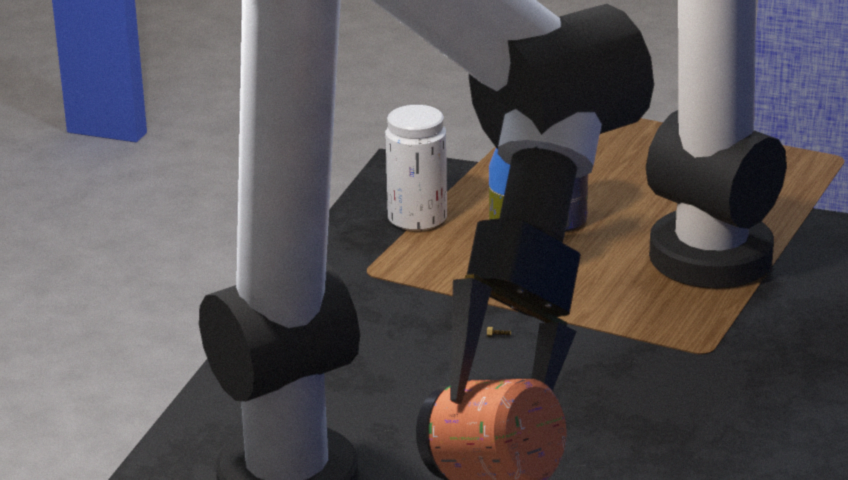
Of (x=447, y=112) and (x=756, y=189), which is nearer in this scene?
(x=756, y=189)

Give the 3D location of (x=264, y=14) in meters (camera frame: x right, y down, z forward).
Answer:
(-0.128, -0.181, 1.592)

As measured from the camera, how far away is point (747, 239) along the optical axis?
88.90 inches

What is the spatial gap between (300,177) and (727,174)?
2.121 feet

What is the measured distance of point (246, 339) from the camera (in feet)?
5.76

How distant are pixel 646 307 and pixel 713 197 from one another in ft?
0.47

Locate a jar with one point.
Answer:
[492, 431]

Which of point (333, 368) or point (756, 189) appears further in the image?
point (756, 189)

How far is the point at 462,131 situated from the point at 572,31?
8.093 feet

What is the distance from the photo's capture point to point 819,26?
3.43 m

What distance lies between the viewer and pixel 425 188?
2329 mm

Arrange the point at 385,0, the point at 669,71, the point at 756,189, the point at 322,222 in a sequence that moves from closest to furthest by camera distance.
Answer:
1. the point at 385,0
2. the point at 322,222
3. the point at 756,189
4. the point at 669,71

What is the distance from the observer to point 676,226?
2270mm

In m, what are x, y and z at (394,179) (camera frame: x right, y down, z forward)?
(-0.035, -0.071, 2.334)

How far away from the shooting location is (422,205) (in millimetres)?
2339

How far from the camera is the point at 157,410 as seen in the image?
3170mm

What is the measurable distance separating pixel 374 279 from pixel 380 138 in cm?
178.4

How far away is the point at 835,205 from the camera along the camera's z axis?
3579 millimetres
